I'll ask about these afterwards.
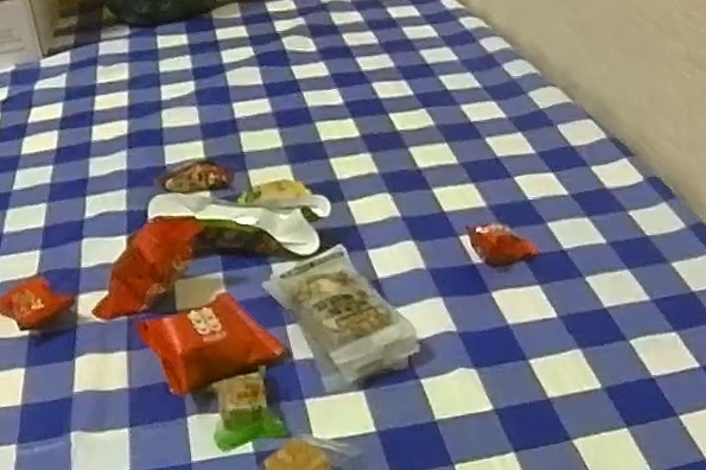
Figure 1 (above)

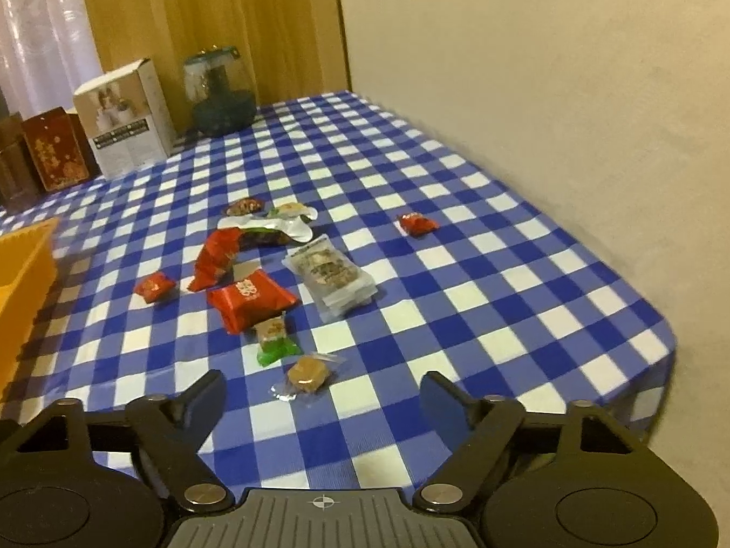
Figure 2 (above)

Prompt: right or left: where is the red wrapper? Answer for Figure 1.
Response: left

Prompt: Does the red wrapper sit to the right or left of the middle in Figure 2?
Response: left

